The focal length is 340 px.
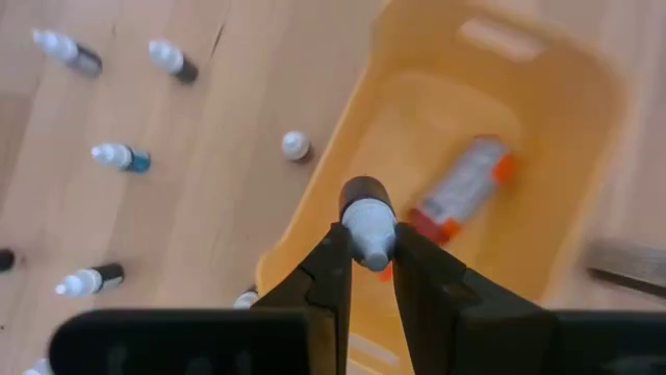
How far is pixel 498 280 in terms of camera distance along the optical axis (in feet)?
0.725

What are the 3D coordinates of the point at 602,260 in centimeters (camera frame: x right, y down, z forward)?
(19.0, 5.3, 23.6)

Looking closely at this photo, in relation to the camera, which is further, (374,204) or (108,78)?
(108,78)

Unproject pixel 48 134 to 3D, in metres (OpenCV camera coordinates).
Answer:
(-0.230, -0.041, 0.273)

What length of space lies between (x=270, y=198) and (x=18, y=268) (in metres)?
0.209

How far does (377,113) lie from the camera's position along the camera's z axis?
0.819 ft

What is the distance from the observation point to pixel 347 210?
0.374 feet

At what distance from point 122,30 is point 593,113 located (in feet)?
1.125

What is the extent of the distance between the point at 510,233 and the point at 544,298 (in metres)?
0.062

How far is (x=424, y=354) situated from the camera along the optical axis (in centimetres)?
7.6

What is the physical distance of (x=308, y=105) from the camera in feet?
0.859

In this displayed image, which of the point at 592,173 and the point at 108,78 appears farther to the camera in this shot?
the point at 108,78

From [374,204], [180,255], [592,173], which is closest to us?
[374,204]

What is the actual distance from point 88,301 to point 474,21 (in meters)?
0.336

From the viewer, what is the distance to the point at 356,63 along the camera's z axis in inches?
10.33

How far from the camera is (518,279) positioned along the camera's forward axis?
0.203 m

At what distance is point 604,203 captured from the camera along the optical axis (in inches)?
9.72

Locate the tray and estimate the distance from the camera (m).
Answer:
(313, 220), 0.222 m
